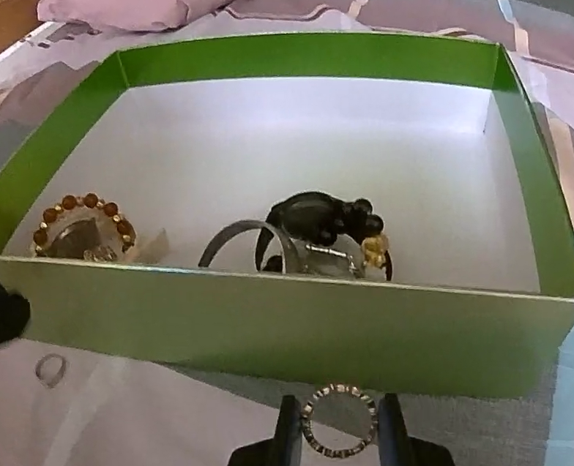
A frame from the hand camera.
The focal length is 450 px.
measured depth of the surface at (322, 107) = 31.5cm
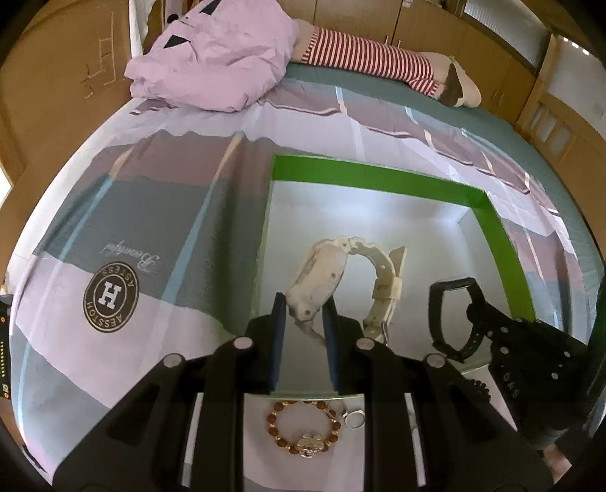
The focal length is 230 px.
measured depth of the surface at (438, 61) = 63.2cm
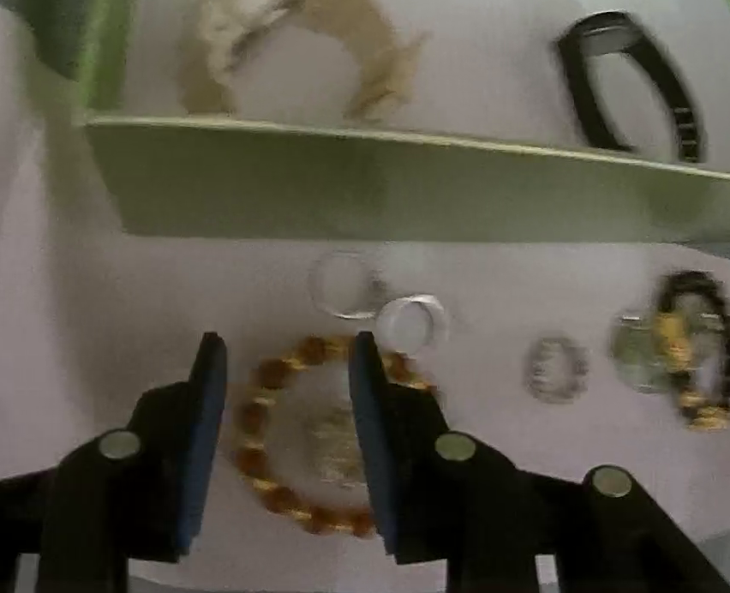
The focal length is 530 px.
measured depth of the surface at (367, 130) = 7.7cm
